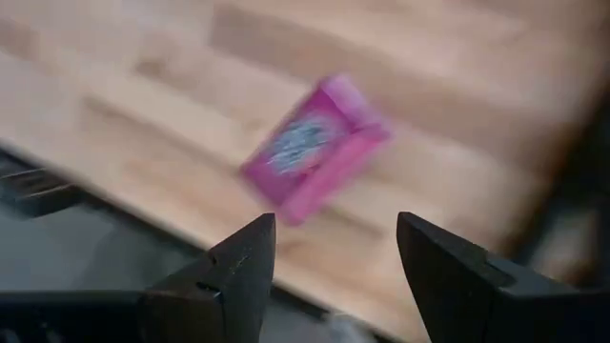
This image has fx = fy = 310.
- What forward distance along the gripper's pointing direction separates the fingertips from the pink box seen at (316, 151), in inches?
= 2.0
